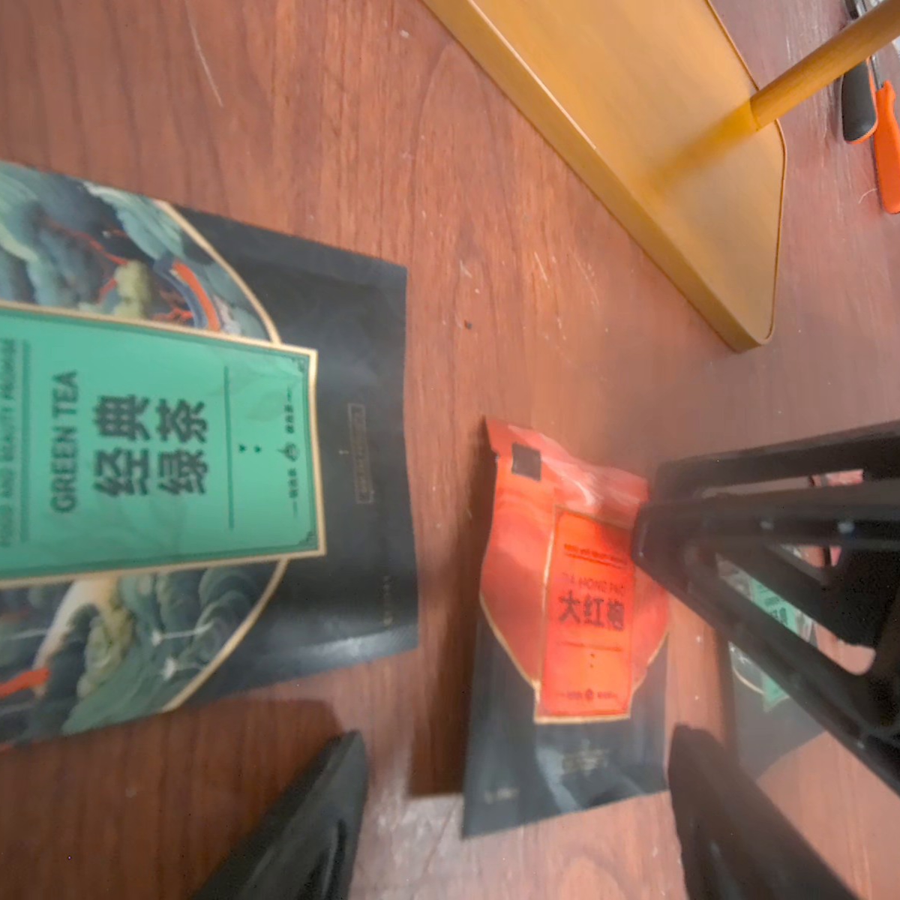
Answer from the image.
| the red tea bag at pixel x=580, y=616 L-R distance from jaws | right 1.5 centimeters |
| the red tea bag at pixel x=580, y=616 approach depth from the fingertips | 4.0 centimeters |
